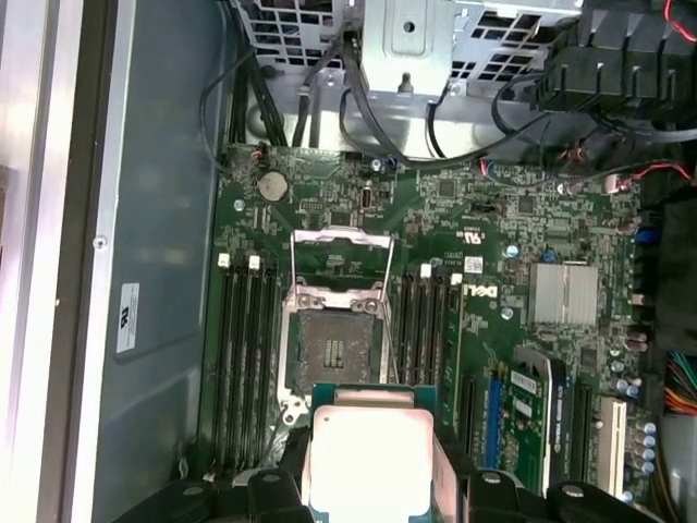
sensor-to-cpu at pixel (366,458) distance: 14.9 cm
depth reading for pixel (317,348): 30.0 cm
the socket at pixel (332,349) depth (from camera): 30.0 cm
pixel (438,321) camera depth: 30.0 cm
